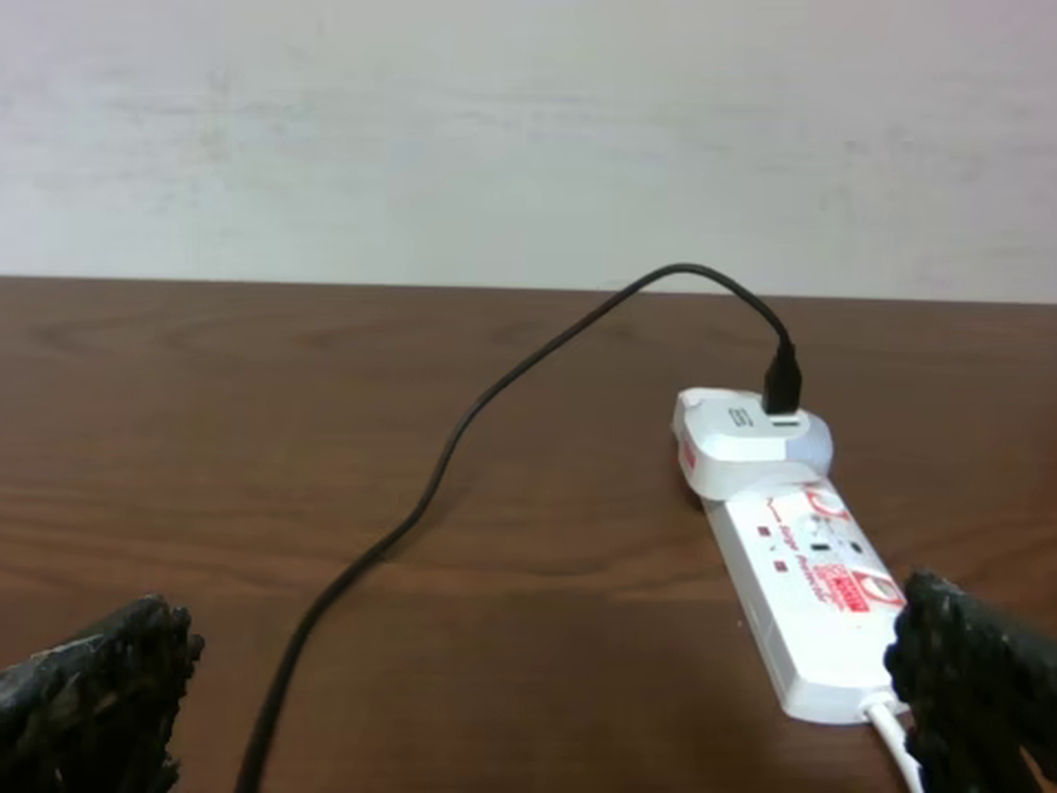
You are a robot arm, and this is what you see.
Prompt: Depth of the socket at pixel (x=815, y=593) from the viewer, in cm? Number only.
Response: 29.8

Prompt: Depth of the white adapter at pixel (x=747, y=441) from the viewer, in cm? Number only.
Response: 33.9

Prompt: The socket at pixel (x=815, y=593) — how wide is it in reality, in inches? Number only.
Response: 2.6

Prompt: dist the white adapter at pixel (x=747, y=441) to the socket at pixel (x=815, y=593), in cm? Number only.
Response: 7.5

